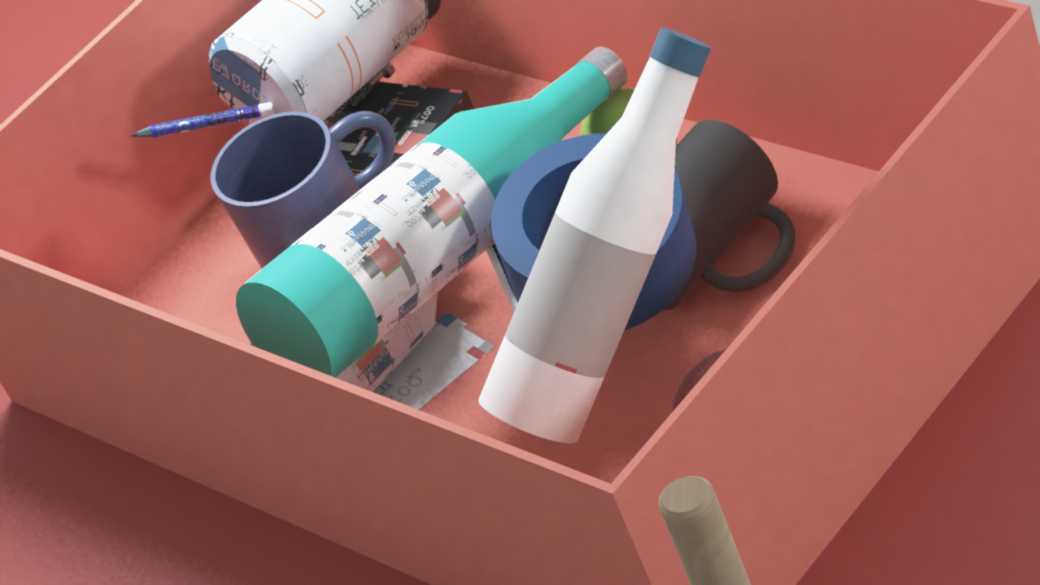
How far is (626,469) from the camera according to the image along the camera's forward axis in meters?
1.420

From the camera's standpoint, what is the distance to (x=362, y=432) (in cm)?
155.7

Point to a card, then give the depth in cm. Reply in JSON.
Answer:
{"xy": [435, 362], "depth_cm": 178.4}

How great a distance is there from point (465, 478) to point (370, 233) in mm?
188

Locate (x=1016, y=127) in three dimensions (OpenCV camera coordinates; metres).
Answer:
(0.285, -0.095, 1.612)

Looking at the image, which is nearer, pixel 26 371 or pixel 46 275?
pixel 46 275

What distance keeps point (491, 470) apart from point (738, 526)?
0.137 m

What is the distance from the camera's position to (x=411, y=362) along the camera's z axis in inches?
70.51

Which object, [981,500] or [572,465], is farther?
[572,465]

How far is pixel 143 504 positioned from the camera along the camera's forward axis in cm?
177.8

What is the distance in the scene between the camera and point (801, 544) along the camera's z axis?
155.3 cm

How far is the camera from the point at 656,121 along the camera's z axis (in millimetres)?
1526

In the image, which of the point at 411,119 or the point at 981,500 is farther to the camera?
the point at 411,119

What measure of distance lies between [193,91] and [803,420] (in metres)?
0.603

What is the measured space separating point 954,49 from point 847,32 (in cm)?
7.9

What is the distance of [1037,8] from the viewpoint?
3.379 metres

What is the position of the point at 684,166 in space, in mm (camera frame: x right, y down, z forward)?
(102, -78, 1742)

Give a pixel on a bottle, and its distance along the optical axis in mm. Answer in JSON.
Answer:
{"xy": [409, 227], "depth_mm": 1639}

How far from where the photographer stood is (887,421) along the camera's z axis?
5.209 ft
